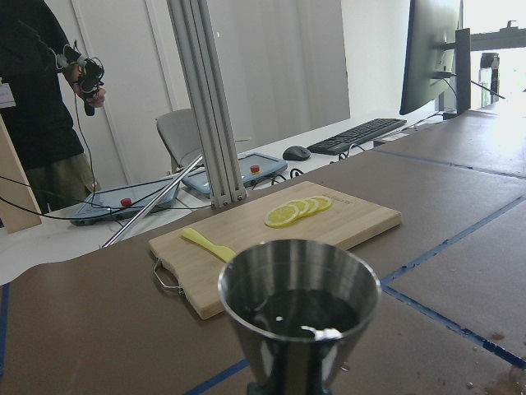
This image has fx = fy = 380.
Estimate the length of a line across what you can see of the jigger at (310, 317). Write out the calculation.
Actual size ≈ 6.5 cm
Edge pixels: (229, 317), (371, 317)
Size in pixels = 371 − 229 = 142 px
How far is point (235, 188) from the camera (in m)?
0.741
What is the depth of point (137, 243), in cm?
66.5
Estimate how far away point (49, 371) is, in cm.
40.4
